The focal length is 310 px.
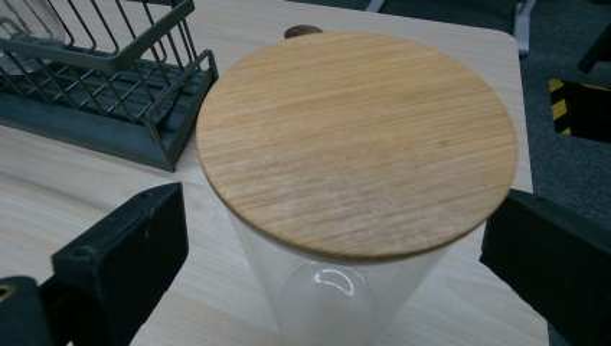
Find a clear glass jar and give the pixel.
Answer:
(339, 296)

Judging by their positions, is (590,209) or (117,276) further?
(590,209)

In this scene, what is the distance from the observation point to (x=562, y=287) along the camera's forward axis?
0.216 feet

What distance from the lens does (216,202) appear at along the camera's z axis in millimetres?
241

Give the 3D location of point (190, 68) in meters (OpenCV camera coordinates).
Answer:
(-0.091, -0.083, 0.250)

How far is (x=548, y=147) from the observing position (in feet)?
3.608

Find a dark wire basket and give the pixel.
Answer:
(108, 80)

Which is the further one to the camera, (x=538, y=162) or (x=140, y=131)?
(x=538, y=162)

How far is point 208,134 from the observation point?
0.071 meters

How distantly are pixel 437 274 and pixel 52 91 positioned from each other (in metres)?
0.366

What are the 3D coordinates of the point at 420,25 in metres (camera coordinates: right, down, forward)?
(0.150, -0.192, 0.405)

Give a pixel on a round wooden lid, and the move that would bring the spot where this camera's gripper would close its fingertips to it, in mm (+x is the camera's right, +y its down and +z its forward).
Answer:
[358, 142], offset (3, -13, -43)

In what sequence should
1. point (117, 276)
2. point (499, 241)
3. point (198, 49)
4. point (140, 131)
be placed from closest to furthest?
point (117, 276) → point (499, 241) → point (140, 131) → point (198, 49)

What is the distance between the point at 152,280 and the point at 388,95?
0.071 m

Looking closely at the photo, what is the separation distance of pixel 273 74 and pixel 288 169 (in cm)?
3.2

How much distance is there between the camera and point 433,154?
0.220ft

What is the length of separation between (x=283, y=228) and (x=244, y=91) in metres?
0.039

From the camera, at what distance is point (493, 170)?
2.53 inches

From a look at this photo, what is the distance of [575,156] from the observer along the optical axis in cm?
107.2

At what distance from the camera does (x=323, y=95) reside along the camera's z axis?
78mm
